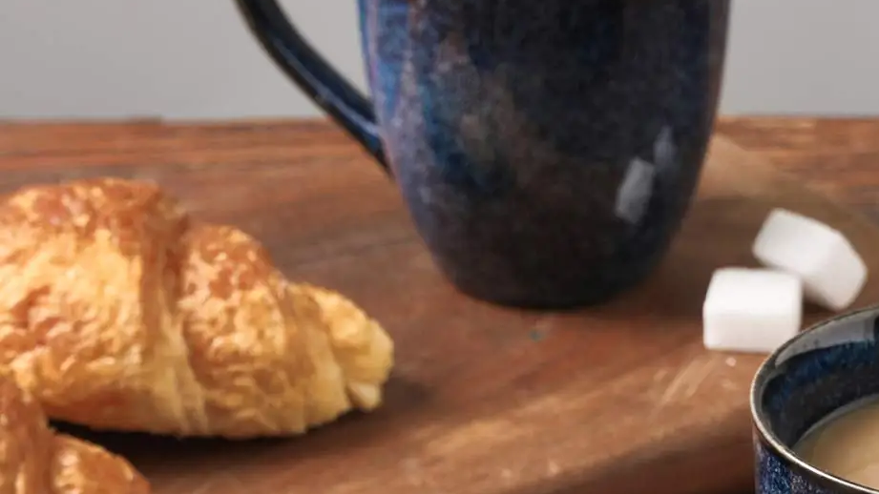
Operator: Estimate the distance that separates the white sugar cube at (811,257) and the spot at pixel (119,229). Answer in millimeters.
Robot: 179
Operator: What's the spatial distance between the spot at pixel (370,437) and the spot at pixel (347,488)? Answer in millimeters.
Robot: 29
Operator: distance from camera to the white sugar cube at (811,257)? Answer in millimeters.
Robot: 873
